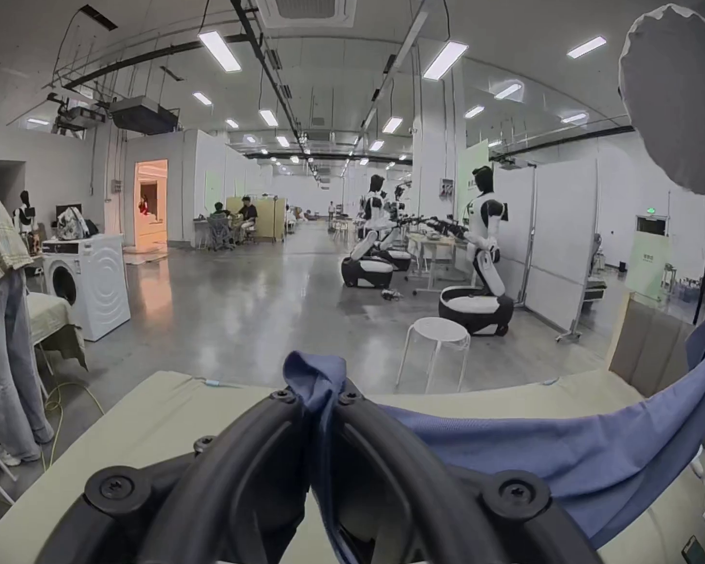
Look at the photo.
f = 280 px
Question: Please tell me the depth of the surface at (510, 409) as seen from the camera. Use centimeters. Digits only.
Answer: 79.2

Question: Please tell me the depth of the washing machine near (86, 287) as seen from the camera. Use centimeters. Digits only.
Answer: 142.5

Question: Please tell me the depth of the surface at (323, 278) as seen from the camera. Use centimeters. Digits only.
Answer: 432.7

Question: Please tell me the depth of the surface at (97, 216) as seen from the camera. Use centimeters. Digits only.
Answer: 462.1

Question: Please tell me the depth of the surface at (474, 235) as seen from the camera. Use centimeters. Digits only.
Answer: 215.6

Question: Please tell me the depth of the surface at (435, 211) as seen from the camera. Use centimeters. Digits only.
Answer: 572.8

